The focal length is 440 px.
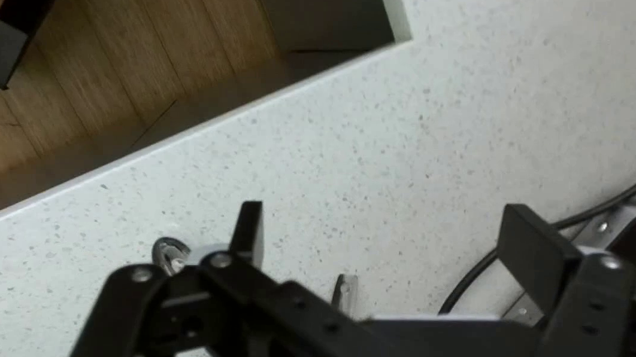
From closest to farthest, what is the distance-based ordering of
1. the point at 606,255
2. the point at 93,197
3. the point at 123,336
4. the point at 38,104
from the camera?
the point at 123,336 → the point at 606,255 → the point at 93,197 → the point at 38,104

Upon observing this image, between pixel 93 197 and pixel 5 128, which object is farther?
pixel 5 128

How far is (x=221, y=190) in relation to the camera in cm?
29.6

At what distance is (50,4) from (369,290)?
1026 millimetres

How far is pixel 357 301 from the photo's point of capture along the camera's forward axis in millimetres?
344

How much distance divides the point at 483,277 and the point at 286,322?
31.6 centimetres

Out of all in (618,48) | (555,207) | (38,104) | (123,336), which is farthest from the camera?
(38,104)

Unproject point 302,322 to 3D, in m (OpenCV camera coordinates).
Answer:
(-0.003, 0.028, 0.087)

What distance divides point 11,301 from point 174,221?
12.0 centimetres

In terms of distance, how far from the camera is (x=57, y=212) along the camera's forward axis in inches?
10.91

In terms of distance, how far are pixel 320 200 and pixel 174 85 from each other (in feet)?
3.15

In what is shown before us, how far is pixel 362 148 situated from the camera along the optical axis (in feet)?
1.01

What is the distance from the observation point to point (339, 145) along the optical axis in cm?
30.5

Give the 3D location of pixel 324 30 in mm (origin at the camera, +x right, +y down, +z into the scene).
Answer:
(9, -199, 589)

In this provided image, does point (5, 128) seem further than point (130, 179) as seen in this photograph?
Yes

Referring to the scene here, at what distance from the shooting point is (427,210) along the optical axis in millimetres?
335

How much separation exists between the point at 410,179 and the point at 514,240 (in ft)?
0.56

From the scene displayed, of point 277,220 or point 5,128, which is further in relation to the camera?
point 5,128

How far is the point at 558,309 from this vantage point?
9.5cm

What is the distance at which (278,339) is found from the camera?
0.09 meters

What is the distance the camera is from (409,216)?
1.091 feet

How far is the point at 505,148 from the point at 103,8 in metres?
1.08

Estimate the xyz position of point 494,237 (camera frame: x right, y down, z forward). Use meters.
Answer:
(0.139, 0.046, 0.355)
